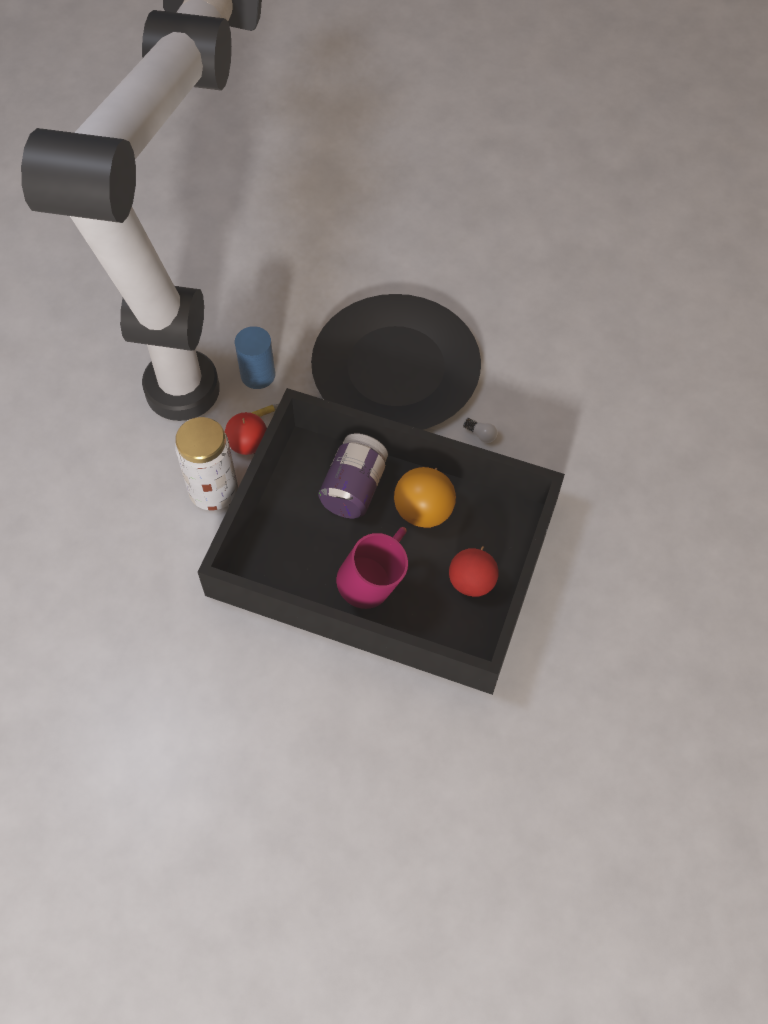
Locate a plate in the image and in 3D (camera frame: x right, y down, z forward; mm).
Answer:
(397, 360), at (20, -225, 1694)

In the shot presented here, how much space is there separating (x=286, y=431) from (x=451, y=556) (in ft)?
0.960

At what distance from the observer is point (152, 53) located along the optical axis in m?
1.316

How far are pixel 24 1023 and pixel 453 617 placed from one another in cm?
69.3

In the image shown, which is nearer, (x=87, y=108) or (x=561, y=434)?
(x=561, y=434)

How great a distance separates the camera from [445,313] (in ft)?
5.654

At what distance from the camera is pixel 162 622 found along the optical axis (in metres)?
1.498

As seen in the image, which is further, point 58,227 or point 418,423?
point 58,227

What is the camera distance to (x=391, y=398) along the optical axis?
65.44 inches

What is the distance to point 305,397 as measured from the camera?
1.577 metres

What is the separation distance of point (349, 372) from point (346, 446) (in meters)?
0.177

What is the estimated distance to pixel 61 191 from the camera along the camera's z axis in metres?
1.123

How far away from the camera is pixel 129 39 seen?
79.64 inches

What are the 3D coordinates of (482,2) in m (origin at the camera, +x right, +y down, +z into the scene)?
(0.179, -0.926, 2.075)

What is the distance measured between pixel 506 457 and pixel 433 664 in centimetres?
30.0

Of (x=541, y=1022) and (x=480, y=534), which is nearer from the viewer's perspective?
(x=541, y=1022)

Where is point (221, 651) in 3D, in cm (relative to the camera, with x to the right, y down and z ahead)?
(-21.1, 18.1, 148.0)

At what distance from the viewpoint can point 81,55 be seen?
200.3cm

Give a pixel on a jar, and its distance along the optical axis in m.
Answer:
(206,463), 1.469 m
